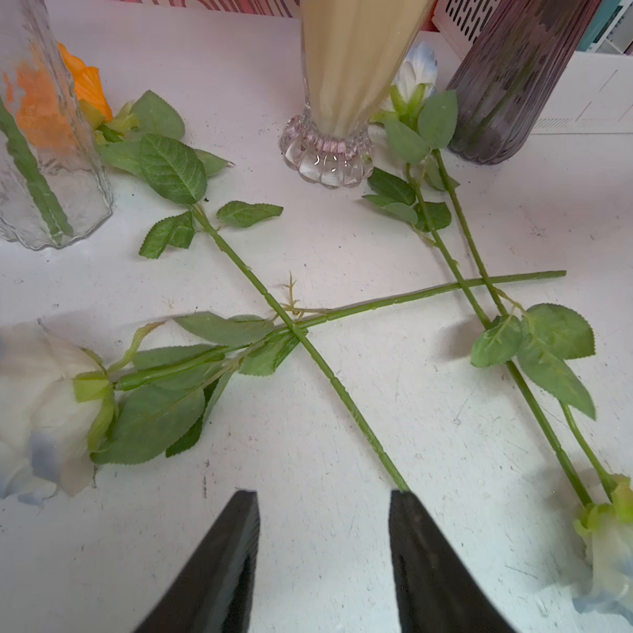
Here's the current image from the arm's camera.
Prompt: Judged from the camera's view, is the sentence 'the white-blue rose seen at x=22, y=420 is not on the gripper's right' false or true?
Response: true

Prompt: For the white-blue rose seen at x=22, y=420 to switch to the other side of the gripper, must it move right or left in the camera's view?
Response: right

